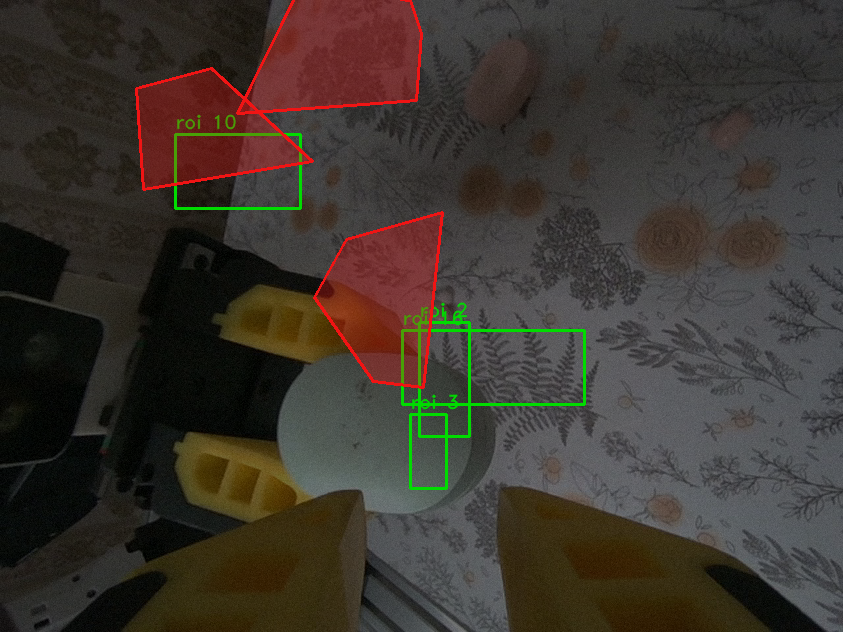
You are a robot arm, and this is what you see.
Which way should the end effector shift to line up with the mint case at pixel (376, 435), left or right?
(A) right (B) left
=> (B) left
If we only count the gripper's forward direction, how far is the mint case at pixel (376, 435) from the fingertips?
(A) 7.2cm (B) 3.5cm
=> (B) 3.5cm
